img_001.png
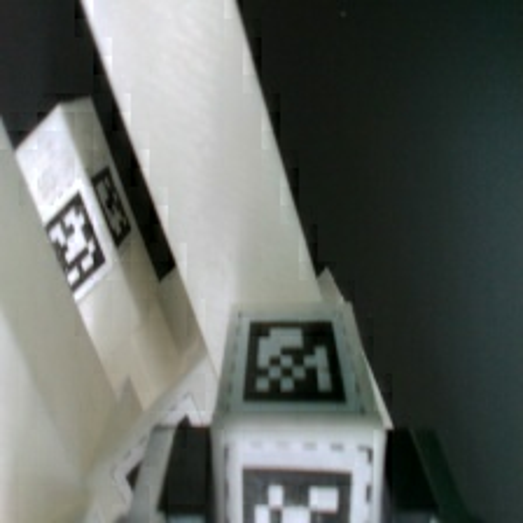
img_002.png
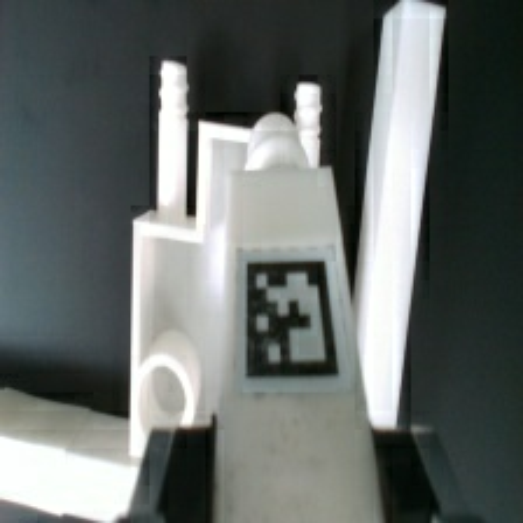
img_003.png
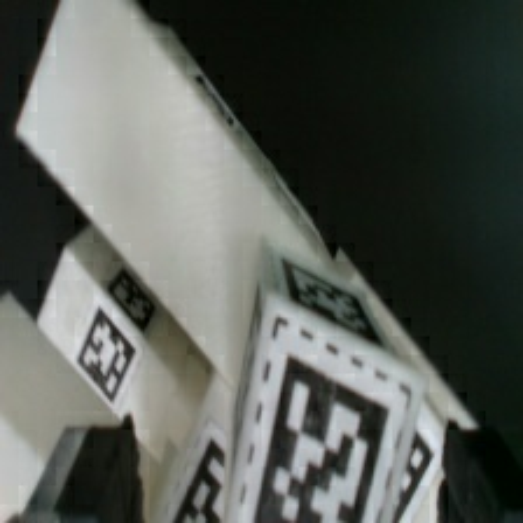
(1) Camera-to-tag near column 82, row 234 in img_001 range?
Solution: Around 158 millimetres.
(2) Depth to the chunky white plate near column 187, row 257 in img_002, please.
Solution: Around 216 millimetres.
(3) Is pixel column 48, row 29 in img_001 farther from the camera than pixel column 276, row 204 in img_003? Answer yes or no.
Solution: Yes.
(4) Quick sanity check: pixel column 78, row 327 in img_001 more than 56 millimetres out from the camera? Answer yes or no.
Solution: Yes.
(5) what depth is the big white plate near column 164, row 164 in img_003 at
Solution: Around 95 millimetres.
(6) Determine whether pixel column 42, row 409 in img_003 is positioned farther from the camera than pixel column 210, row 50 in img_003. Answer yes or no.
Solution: No.
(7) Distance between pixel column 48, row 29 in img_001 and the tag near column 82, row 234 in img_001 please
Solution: Around 61 millimetres.
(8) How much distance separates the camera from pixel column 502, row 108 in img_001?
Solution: Around 194 millimetres.
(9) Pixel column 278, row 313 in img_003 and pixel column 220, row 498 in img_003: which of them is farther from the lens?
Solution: Pixel column 220, row 498 in img_003.
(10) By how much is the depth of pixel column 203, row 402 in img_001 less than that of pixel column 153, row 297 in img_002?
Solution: 119 millimetres.
